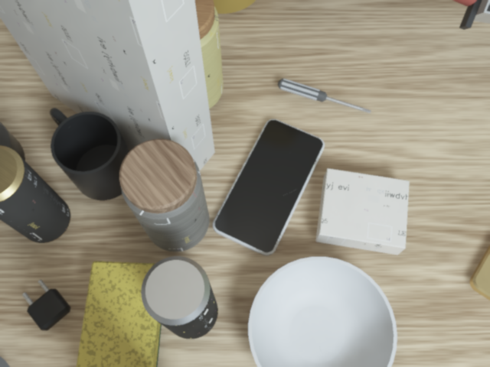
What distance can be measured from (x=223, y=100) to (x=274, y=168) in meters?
0.106

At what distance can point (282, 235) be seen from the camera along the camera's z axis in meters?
0.544

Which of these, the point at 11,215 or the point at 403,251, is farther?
the point at 403,251

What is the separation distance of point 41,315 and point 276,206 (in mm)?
258

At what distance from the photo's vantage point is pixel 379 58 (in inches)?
24.83

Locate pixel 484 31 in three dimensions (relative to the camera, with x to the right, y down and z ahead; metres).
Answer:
(0.295, -0.187, 0.645)

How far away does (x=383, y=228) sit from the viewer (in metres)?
0.523

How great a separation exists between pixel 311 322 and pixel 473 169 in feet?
0.818

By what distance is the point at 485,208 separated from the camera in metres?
0.562

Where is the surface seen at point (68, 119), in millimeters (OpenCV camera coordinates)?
(-174, -63, 516)

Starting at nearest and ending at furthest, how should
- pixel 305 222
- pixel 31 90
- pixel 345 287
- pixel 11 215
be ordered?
pixel 11 215, pixel 345 287, pixel 305 222, pixel 31 90

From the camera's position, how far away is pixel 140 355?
18.88 inches

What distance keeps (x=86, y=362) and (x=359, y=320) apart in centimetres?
26.0

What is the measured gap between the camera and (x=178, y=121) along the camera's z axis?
1.470 feet

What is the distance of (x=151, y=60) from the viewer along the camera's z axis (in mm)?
351

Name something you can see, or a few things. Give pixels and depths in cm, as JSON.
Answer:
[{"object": "bowl", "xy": [321, 317], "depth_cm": 51.7}, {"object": "screwdriver", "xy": [312, 93], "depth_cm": 59.9}]

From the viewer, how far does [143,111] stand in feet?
1.444

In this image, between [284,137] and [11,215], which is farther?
[284,137]
